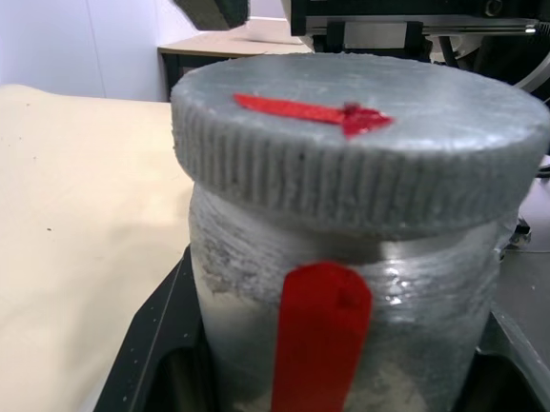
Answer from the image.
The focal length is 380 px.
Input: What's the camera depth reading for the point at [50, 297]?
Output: 23.4cm
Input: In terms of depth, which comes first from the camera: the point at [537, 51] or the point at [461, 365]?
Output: The point at [461, 365]
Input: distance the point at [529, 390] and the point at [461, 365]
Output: 0.9cm
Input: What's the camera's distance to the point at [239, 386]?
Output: 5.9cm
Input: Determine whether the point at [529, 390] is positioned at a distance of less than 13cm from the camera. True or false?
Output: True
